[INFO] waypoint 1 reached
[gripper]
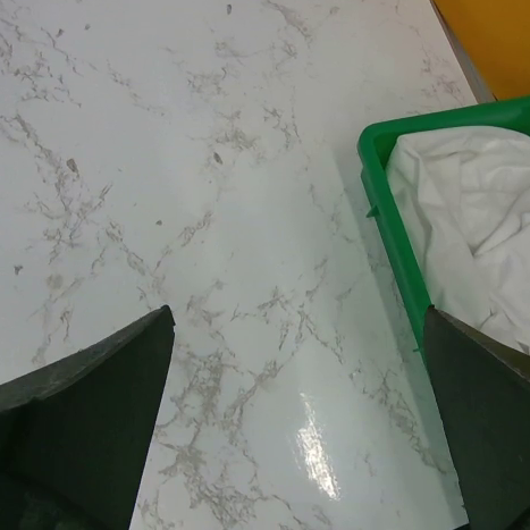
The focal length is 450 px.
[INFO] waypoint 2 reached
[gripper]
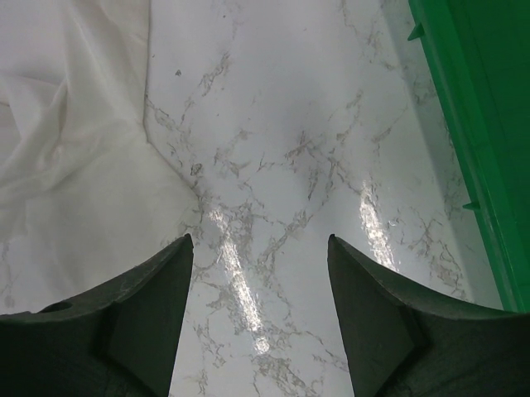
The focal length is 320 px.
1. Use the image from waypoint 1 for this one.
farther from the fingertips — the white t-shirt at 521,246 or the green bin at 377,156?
the white t-shirt
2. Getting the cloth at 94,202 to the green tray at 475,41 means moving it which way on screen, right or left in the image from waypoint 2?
right
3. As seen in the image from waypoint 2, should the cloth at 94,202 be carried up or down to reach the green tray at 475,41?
up
